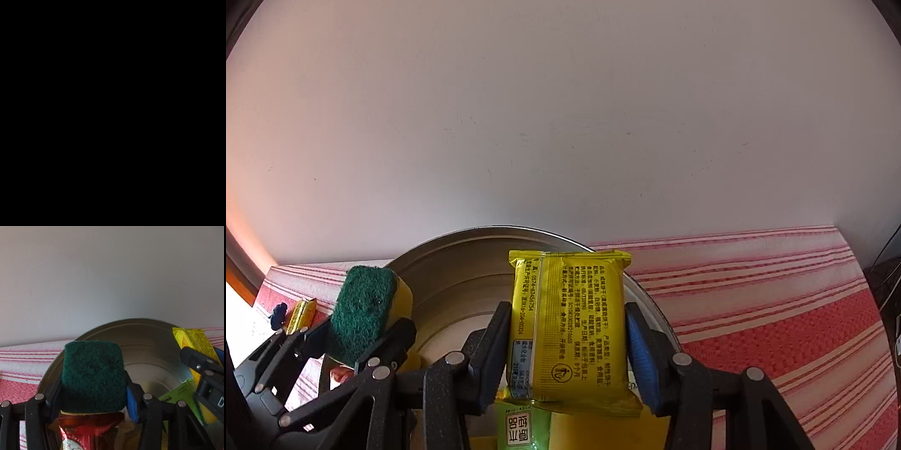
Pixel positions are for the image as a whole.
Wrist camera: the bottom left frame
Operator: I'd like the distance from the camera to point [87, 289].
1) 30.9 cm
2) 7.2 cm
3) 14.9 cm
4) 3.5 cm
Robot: 3
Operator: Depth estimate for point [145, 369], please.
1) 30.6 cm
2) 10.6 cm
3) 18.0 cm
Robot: 3
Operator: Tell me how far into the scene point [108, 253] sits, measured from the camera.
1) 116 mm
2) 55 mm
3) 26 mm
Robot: 1
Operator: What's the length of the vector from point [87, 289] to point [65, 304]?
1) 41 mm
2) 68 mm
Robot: 1
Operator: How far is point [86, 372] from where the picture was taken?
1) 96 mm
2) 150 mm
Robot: 1
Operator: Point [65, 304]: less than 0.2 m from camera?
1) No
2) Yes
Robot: 2
